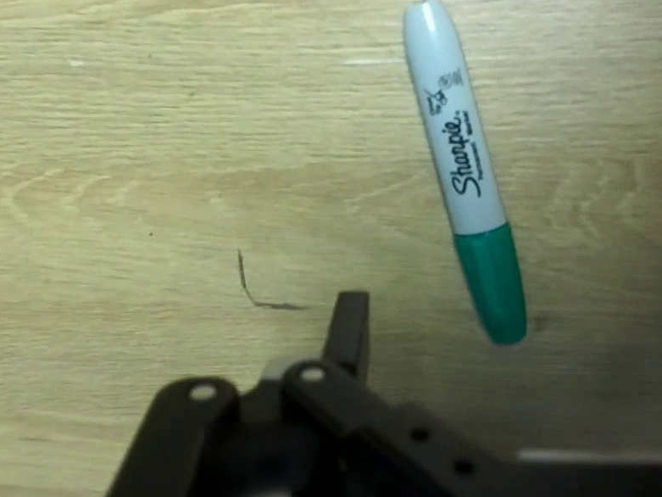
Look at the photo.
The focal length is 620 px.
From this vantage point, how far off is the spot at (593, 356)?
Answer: It's about 26.8 cm away.
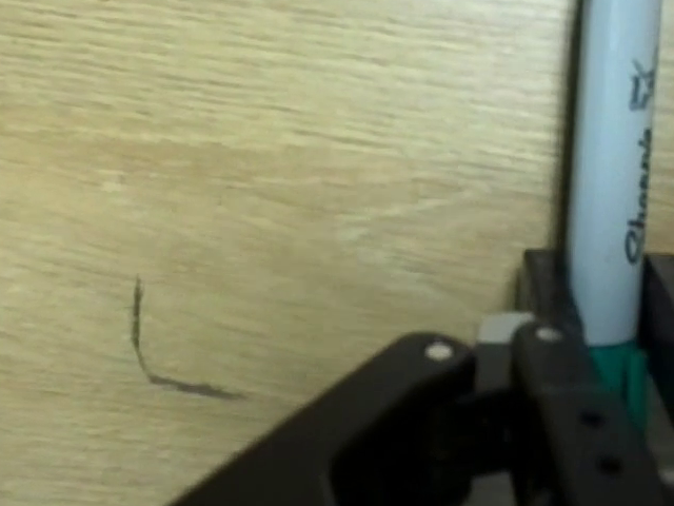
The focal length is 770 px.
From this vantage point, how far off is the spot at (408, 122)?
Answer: It's about 18.7 cm away.
